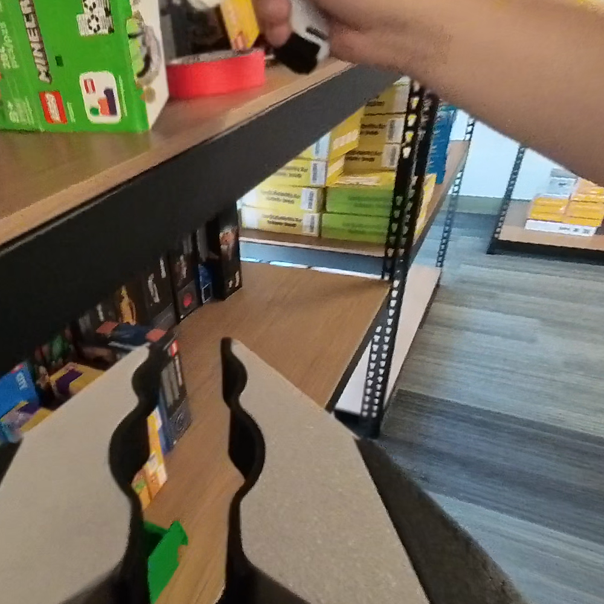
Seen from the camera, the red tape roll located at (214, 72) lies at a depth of 0.450 m.
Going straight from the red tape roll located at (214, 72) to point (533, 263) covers 2.784 m.
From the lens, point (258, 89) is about 0.459 m away.
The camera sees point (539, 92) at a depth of 0.346 m.
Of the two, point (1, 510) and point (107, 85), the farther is point (107, 85).
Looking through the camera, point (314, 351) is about 1.023 m away.
